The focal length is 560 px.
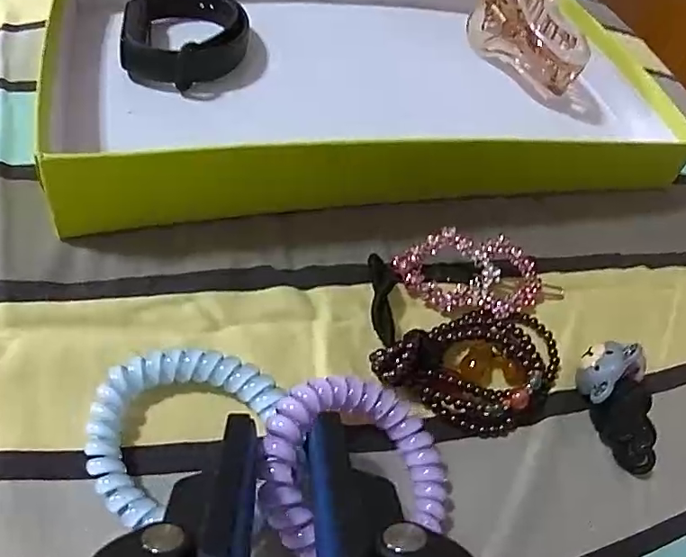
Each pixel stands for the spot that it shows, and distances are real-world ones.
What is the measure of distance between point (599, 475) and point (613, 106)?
20.7 cm

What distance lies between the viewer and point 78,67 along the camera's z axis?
0.646 ft

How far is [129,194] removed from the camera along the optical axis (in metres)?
0.147

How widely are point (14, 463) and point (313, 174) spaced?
11.7 centimetres

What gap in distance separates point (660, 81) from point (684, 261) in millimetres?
179

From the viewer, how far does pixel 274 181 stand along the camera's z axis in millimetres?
161

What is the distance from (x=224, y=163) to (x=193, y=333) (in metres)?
0.048

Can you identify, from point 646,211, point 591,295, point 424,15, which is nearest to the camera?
point 591,295

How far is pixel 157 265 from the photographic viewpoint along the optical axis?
0.157 m

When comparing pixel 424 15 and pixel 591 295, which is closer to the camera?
pixel 591 295

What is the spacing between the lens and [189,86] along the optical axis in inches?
7.95

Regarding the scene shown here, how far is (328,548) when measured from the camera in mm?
79

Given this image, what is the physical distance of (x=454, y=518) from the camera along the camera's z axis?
5.31 inches

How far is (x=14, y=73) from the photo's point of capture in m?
0.192

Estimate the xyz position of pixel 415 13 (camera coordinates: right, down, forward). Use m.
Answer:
(0.043, -0.146, 0.280)

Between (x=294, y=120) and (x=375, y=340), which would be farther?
(x=294, y=120)

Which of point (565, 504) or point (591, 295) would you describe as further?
point (591, 295)

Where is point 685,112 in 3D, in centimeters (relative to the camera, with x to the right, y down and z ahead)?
(23.2, -11.0, 30.8)

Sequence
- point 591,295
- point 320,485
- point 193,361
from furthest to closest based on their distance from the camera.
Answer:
point 591,295 → point 193,361 → point 320,485

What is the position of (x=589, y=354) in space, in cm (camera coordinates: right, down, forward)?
(7.9, 2.4, 16.3)

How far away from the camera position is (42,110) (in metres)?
0.146

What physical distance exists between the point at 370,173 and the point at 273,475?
0.096 meters

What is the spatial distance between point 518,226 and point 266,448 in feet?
0.424
